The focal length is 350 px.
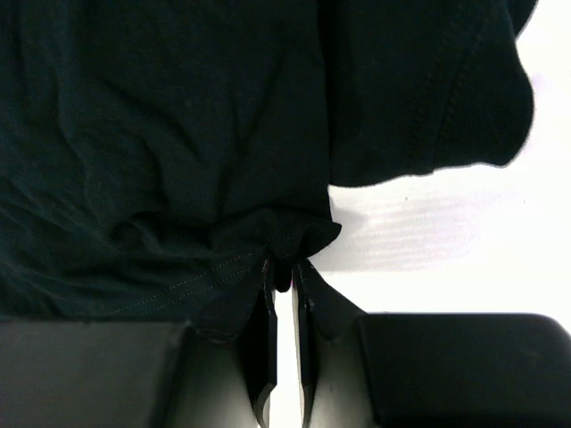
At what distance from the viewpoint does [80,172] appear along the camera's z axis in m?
0.14

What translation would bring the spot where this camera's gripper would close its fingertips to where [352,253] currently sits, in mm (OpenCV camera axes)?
(30, -3, 1)

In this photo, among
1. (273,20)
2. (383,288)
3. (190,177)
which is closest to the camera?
(273,20)

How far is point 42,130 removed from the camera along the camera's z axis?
0.14 meters

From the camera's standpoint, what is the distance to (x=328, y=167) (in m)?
0.12

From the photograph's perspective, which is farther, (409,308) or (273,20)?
(409,308)

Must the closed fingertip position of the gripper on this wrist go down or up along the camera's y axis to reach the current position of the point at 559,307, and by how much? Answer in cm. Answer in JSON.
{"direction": "down", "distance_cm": 2.0}

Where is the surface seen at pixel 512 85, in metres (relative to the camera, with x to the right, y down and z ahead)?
(0.070, -0.039, 0.105)

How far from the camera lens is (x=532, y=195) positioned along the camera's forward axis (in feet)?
0.45

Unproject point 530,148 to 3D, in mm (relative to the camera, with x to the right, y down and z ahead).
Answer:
(94, -24, 131)

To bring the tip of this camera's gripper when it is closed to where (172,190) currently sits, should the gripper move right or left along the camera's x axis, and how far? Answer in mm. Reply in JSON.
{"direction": "left", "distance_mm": 43}

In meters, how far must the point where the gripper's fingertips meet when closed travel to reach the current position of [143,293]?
0.07

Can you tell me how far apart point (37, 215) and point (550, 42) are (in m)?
0.21

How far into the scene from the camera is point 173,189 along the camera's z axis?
0.14 metres

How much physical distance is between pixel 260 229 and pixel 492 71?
92 millimetres

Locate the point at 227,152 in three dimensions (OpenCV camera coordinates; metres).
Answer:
(-0.020, -0.022, 0.128)

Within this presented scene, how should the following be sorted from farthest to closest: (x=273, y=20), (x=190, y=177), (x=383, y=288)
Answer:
(x=383, y=288) → (x=190, y=177) → (x=273, y=20)

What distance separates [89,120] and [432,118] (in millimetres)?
121

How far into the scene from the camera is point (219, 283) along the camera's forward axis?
6.08 inches

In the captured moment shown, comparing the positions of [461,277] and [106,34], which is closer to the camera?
[106,34]

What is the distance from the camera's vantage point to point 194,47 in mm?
117

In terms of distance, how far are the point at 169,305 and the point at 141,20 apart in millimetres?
117

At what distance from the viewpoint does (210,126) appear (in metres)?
0.13

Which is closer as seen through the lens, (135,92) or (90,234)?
(135,92)

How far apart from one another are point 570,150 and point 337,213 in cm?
9.0

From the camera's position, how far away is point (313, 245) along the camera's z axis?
0.462 feet

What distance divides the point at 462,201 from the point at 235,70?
0.328 ft
